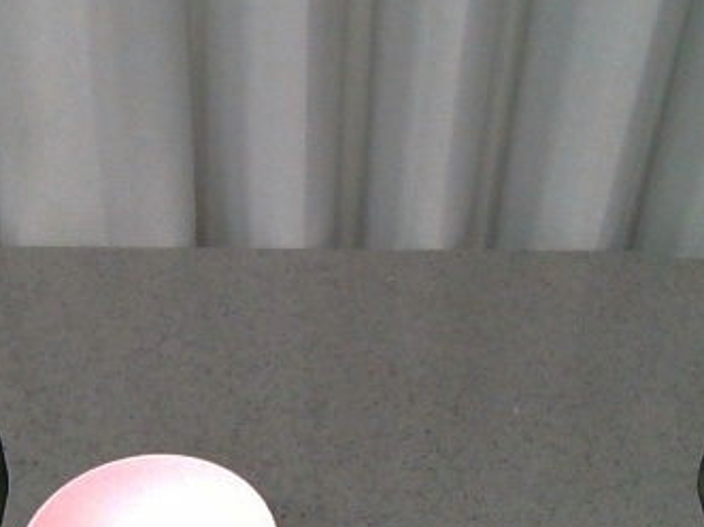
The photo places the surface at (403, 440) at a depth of 52.8 centimetres.
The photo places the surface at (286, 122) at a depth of 68.2 centimetres.
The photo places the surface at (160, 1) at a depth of 61.7 centimetres.
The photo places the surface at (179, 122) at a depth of 67.4 centimetres.
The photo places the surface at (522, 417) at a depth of 55.6 centimetres.
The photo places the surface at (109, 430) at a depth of 52.0 centimetres.
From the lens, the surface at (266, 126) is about 68.7 centimetres away.
